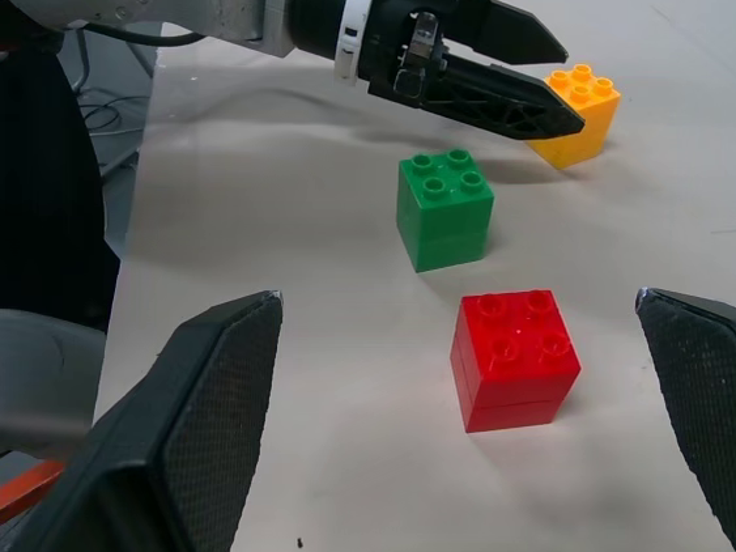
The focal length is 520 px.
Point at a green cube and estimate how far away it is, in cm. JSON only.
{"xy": [446, 198], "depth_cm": 19.7}
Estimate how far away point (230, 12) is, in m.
0.212
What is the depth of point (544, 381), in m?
0.151
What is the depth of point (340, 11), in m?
0.214
